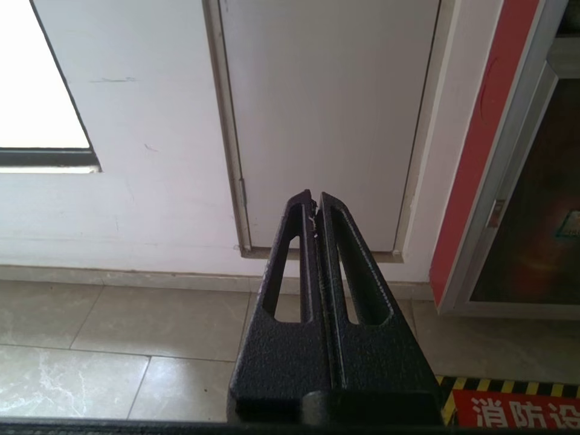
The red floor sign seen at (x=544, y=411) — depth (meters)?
around 1.161m
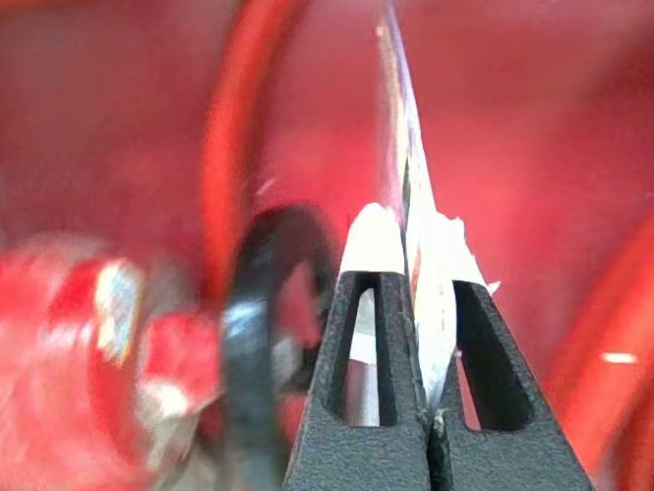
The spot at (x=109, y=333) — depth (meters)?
around 0.236m
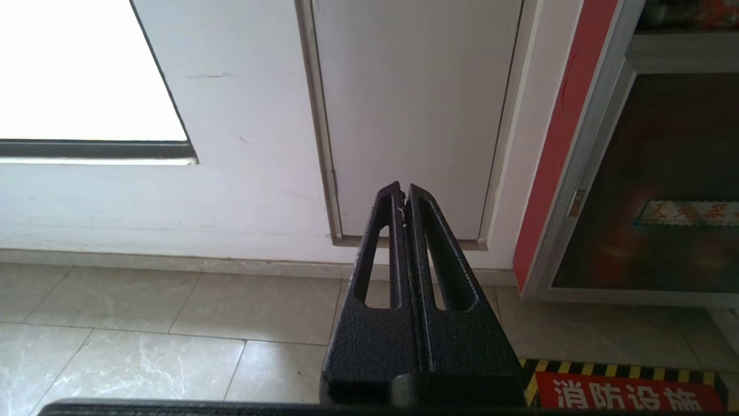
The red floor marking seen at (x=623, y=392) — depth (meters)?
around 1.143m
